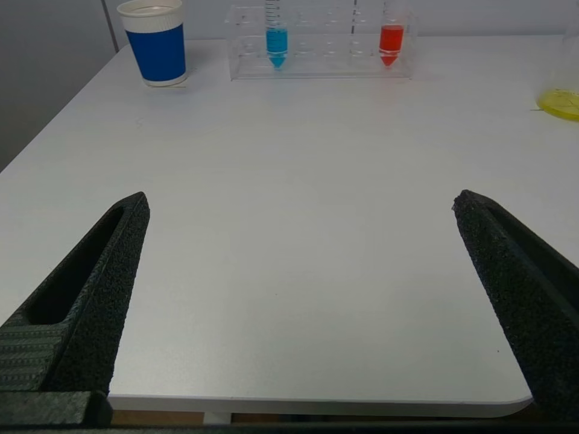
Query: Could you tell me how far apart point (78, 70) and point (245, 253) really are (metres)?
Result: They're about 0.657 m apart.
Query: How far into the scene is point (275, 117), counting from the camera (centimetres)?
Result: Roughly 44.6 cm.
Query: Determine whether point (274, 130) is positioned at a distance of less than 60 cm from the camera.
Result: yes
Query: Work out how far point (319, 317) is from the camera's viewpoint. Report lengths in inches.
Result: Maybe 9.7 in.
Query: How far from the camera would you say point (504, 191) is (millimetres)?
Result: The camera is 339 mm from point (504, 191).
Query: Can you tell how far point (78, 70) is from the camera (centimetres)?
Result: I'd say 73.0 cm.
